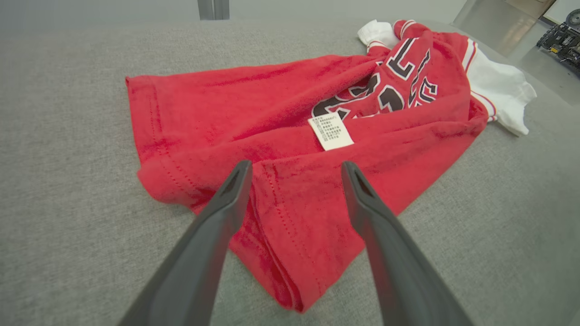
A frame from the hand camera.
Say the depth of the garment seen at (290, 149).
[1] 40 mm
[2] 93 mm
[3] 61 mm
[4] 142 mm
4

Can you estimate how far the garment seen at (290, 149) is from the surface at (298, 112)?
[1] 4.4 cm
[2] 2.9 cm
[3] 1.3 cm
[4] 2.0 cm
1

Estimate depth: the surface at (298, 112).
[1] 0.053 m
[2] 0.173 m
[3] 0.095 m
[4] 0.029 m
2

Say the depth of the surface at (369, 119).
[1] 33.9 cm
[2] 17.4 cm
2

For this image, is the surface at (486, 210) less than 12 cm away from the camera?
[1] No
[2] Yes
1

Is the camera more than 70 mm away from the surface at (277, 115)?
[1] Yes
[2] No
1

